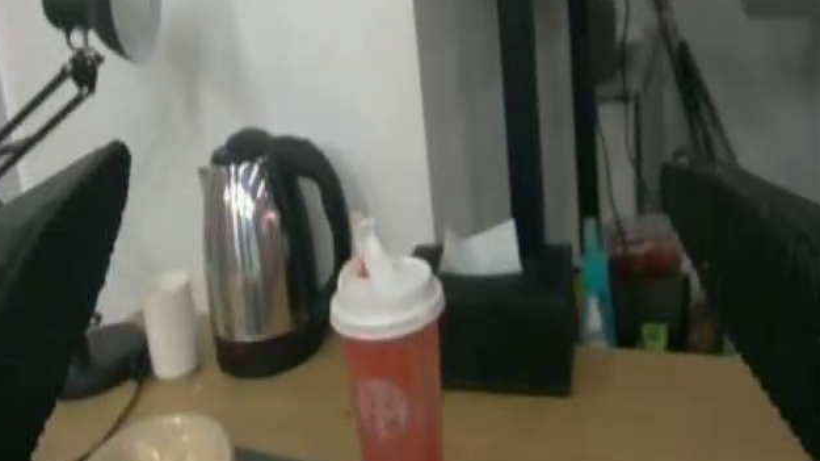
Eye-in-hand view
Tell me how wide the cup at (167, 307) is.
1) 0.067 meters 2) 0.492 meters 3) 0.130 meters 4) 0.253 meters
1
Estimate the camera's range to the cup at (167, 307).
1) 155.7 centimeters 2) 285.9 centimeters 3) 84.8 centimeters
3
